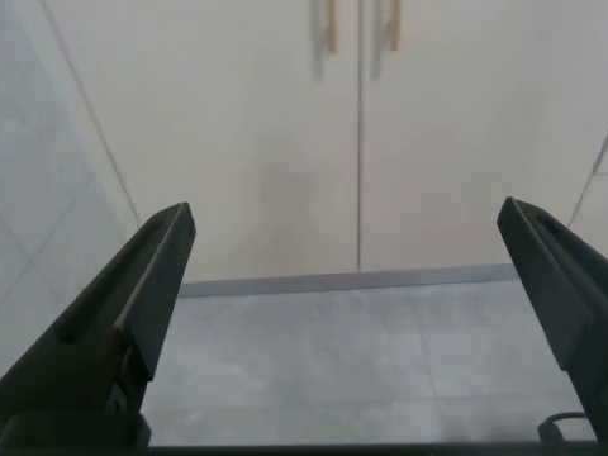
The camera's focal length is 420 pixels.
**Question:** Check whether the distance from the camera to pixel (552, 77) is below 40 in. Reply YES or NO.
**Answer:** YES

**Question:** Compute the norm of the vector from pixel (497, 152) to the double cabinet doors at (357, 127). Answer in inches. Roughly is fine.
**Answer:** 9 in

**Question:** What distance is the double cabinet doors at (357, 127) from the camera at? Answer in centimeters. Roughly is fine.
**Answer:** 62 cm

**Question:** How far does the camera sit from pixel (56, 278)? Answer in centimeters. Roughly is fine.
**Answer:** 58 cm

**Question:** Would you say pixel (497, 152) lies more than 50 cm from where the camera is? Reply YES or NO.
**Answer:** YES

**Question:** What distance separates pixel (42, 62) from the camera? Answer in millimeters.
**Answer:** 561 mm

